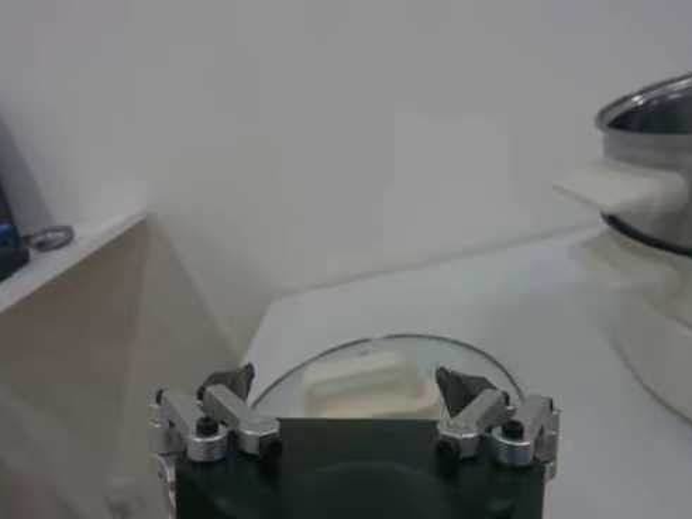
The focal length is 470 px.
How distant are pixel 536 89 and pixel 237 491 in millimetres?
669

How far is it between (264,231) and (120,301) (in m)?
0.307

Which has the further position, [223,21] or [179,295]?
[179,295]

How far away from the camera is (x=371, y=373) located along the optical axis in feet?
1.320

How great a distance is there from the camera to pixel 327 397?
0.414 m

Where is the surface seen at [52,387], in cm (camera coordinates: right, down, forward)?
(-59.0, 25.6, 90.3)

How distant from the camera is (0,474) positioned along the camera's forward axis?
100.1cm

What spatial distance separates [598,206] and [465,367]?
241 mm

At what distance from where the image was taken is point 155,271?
79.3cm

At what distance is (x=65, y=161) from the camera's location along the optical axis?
29.02 inches

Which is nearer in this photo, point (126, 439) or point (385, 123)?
point (385, 123)

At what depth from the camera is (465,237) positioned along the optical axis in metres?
0.727

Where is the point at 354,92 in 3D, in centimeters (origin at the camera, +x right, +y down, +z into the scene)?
(1.2, -24.0, 66.9)

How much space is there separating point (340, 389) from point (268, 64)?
0.483 metres

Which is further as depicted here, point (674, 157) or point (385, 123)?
point (385, 123)

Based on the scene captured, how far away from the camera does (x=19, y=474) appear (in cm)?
99.7

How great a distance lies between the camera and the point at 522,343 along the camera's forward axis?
0.497 metres
